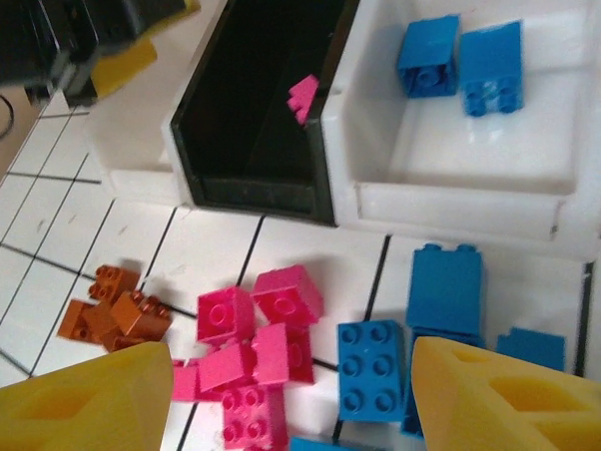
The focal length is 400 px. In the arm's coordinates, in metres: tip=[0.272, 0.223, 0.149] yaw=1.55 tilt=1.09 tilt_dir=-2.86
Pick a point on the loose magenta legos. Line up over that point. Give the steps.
Loose magenta legos: at (262, 341)
Spot straight below the gripper: (425, 408)
Error right in the picture ≈ -0.077 m
Error up in the picture ≈ 0.035 m
Picture right, in the arm's axes = (cos(yaw), sin(yaw)) = (cos(1.55), sin(1.55)) = (0.021, 1.000)
Picture up, in the arm's axes = (-sin(yaw), cos(yaw)) = (-1.000, 0.021)
Move = error right * picture right + error up * picture up = -0.077 * (0.021, 1.000) + 0.035 * (-1.000, 0.021) = (-0.037, -0.076) m
Target = tip + move = (0.272, 0.223) + (-0.037, -0.076) = (0.235, 0.147) m
Distance to move = sqrt((-0.037)^2 + (-0.076)^2) = 0.085 m
Lined up already (within 0.02 m)? 0.085 >= 0.02, so no
